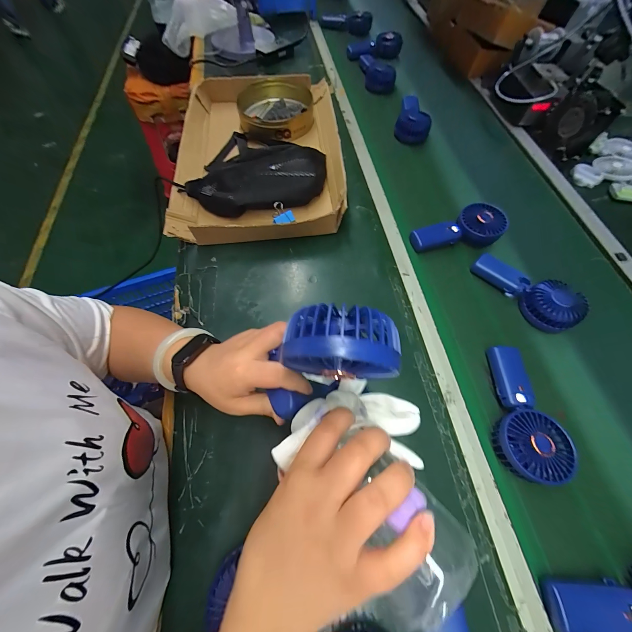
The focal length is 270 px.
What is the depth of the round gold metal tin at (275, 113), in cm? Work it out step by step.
Opposite edges: (237, 109), (313, 109)
Actual size: about 18.7 cm
Size in the image = 313 - 237 = 76 px
Distance = focal length * actual size / size in the image = 270 * 18.7 / 76 = 66.4 cm
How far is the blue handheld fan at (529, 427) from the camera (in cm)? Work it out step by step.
Opposite edges: (487, 349), (567, 483)
Actual size: about 22.1 cm
Size in the image = sqrt((567 - 487)^2 + (483 - 349)^2) = 156 px
Distance = focal length * actual size / size in the image = 270 * 22.1 / 156 = 38.2 cm
